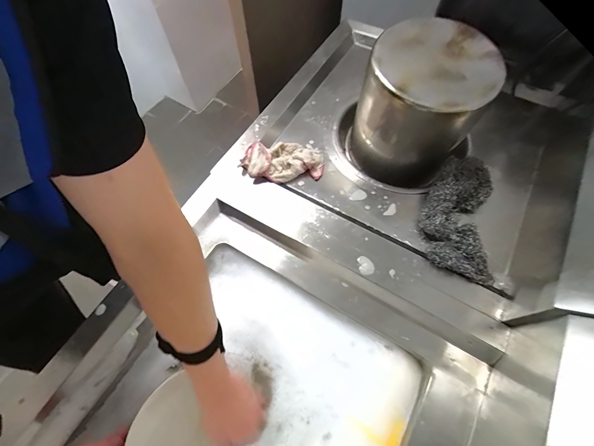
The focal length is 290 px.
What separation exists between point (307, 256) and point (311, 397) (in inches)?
8.37

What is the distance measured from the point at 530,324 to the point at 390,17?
26.15 inches

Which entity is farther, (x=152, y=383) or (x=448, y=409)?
(x=152, y=383)

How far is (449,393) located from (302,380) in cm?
21.1

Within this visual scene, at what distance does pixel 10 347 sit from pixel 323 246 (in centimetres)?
60.4

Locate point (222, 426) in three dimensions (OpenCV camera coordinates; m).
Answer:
(-0.103, 0.282, 0.408)

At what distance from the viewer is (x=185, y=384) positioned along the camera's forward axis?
1.534 ft

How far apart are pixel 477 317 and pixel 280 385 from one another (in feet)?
1.06

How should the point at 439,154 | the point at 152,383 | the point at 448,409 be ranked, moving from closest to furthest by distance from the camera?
the point at 448,409
the point at 152,383
the point at 439,154

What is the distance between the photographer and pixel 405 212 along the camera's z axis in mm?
547

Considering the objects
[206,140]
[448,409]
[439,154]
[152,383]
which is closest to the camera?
[448,409]

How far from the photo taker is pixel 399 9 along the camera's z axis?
24.80 inches

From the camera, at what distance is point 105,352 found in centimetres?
44.5

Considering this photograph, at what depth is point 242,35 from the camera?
0.82 m

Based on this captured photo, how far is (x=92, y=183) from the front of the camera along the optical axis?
229 mm

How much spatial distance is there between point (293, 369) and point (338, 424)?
97 millimetres

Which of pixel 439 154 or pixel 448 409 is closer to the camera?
pixel 448 409

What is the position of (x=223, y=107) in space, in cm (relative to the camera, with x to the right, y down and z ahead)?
(-40.5, -63.7, 162.7)

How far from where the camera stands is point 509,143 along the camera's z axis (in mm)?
675

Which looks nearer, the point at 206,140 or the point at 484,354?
the point at 484,354

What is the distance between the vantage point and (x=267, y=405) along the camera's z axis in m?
0.47

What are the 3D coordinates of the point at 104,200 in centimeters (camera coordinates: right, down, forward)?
(-16.0, -1.9, 24.4)

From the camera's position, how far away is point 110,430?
1.405ft
